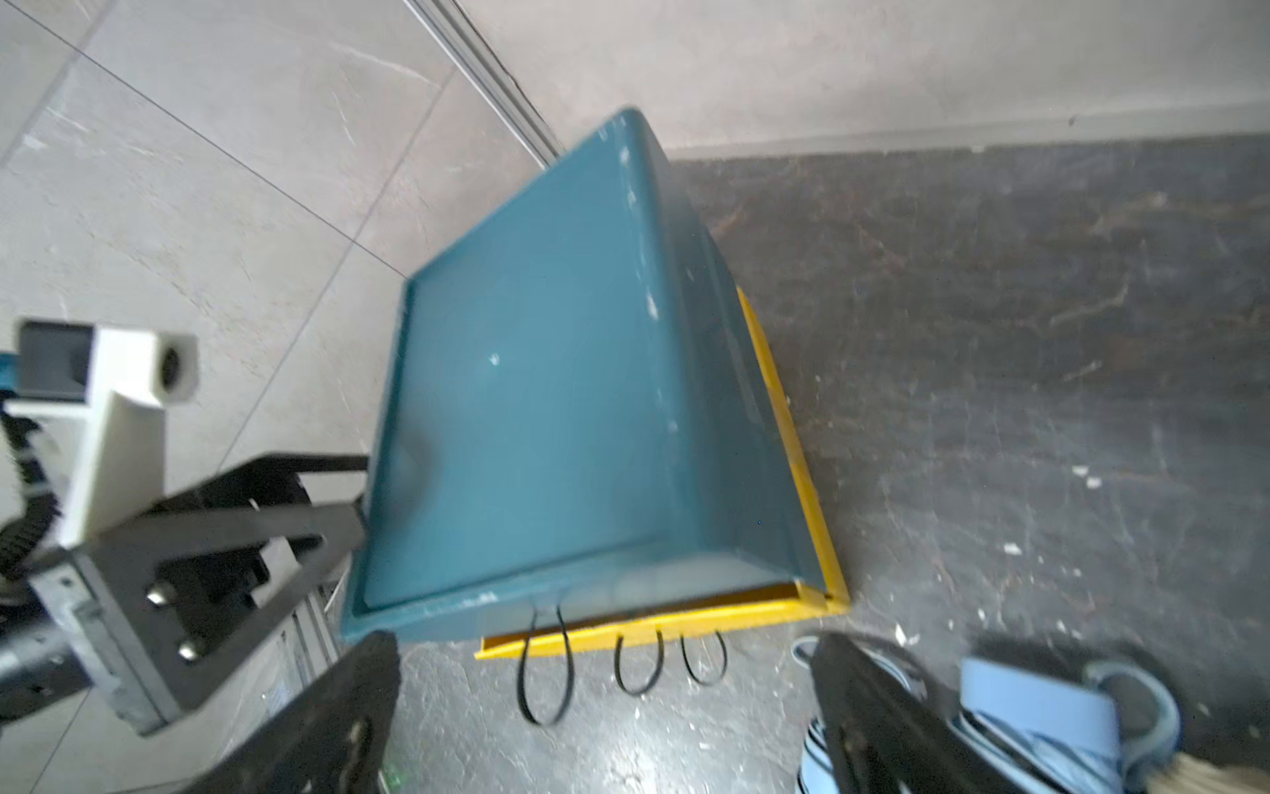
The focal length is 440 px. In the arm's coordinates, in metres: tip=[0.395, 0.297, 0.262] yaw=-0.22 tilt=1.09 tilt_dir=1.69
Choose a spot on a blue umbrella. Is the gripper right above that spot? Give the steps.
Blue umbrella: pixel (1030, 714)
Spot straight below the gripper: (837, 669)
Error right in the image: about 0.085 m
Error up in the image: about -0.017 m
Image right, in the arm's axes = (cos(yaw), sin(yaw)) = (cos(-0.22), sin(-0.22)) = (0.976, -0.218)
Image up, in the arm's axes = (-sin(yaw), cos(yaw)) = (0.218, 0.976)
Move = error right * image right + error up * image up = 0.085 * (0.976, -0.218) + (-0.017) * (0.218, 0.976) = (0.079, -0.035) m
Goal = tip + move = (0.395, 0.297) + (0.079, -0.035) = (0.474, 0.262) m
Distance to move = sqrt(0.079^2 + (-0.035)^2) = 0.086 m
Lined up (within 0.02 m)? 0.086 >= 0.02, so no
